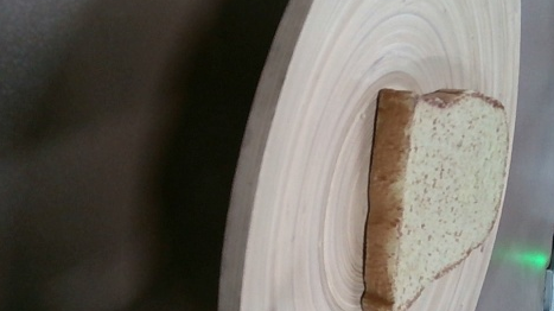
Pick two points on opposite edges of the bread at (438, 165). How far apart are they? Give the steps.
Real size: about 10.8 cm
Endpoints: (429, 282), (444, 90)
Size in pixels = sqrt((444 - 429)^2 + (282 - 90)^2) = 193 px
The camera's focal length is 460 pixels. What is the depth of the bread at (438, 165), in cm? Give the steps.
Depth = focal length * real size / size in pixels = 460 * 10.8 / 193 = 25.7 cm
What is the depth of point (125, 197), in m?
0.144
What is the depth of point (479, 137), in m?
0.279
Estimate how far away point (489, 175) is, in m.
0.303
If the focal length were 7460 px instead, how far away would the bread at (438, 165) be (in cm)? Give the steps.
Depth = focal length * real size / size in pixels = 7460 * 10.8 / 193 = 417.5 cm
